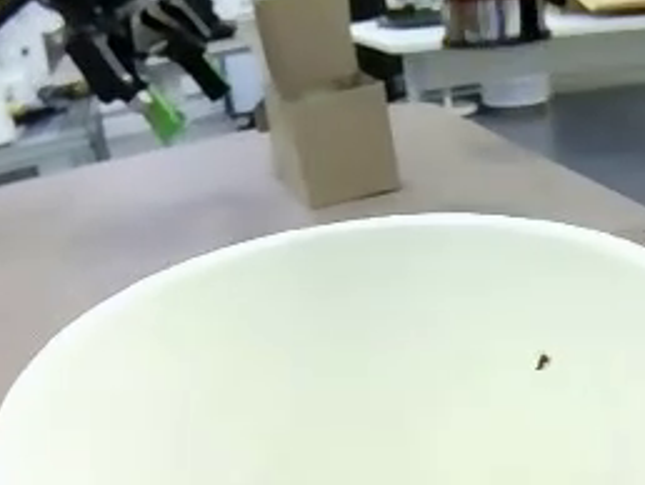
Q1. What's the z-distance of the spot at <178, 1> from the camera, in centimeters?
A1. It's roughly 72.1 centimeters from the lens.

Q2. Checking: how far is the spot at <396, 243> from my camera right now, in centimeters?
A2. Approximately 13.1 centimeters.

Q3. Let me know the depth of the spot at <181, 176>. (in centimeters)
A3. About 95.6 centimeters from the camera.

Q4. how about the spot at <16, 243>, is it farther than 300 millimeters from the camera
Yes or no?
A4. Yes.

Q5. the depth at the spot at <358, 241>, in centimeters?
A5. It's roughly 13.2 centimeters from the lens.

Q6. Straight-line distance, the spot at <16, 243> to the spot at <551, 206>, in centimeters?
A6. It's about 47.7 centimeters.

